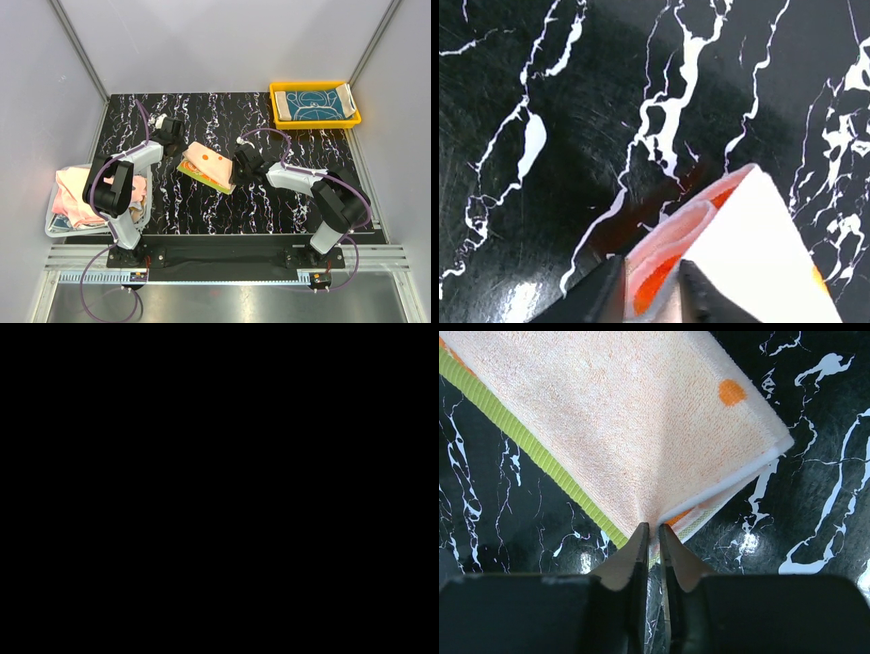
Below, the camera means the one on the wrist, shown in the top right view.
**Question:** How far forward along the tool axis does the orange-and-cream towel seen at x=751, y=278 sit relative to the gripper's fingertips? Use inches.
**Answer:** Approx. 0.3 inches.

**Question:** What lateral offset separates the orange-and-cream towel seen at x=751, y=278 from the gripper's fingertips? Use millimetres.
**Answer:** 40 millimetres to the right, roughly.

